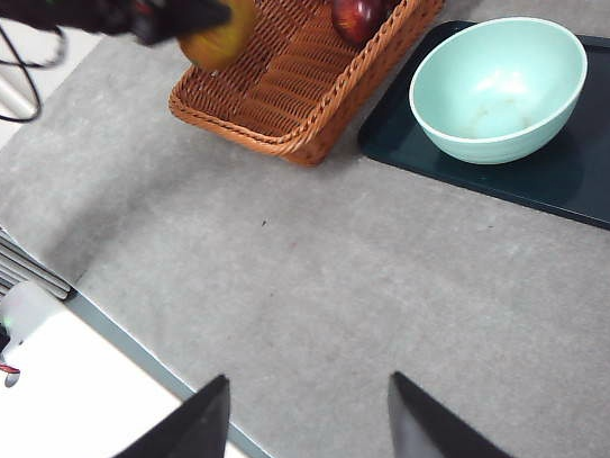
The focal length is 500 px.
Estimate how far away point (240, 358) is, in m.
0.404
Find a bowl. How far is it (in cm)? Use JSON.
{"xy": [495, 90], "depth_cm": 41.4}
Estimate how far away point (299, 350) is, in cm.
38.6
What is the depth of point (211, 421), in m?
0.103
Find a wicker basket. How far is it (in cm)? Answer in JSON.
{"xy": [287, 100], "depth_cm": 51.8}
